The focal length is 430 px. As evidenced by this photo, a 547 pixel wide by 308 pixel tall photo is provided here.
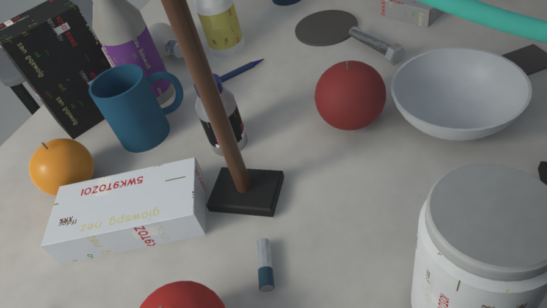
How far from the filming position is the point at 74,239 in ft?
1.417

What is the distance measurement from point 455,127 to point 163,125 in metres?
0.360

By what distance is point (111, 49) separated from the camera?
1.807 ft

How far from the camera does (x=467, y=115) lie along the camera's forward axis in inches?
19.35

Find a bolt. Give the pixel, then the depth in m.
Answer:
(388, 51), 0.574 m

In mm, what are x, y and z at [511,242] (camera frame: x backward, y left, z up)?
(-238, -133, -50)

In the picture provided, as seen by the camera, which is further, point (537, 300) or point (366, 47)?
point (366, 47)

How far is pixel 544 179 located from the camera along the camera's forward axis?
405 mm

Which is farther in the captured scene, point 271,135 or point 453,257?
point 271,135

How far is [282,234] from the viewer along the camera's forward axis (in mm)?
434

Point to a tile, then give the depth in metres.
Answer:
(528, 58), 0.537 metres

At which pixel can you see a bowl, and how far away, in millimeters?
(460, 93), 517 millimeters

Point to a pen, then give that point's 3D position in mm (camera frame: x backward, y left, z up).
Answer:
(239, 70), at (-632, 50, 124)

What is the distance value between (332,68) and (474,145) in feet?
0.579

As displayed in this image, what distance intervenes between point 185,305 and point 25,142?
17.37 inches

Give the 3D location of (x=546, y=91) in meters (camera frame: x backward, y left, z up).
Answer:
(-0.499, -0.319, 0.073)

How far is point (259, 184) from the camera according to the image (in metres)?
0.465

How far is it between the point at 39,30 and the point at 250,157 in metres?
0.296

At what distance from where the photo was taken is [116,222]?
17.14 inches

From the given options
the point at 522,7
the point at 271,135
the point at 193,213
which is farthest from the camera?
the point at 522,7

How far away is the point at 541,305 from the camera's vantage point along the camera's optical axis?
343 millimetres
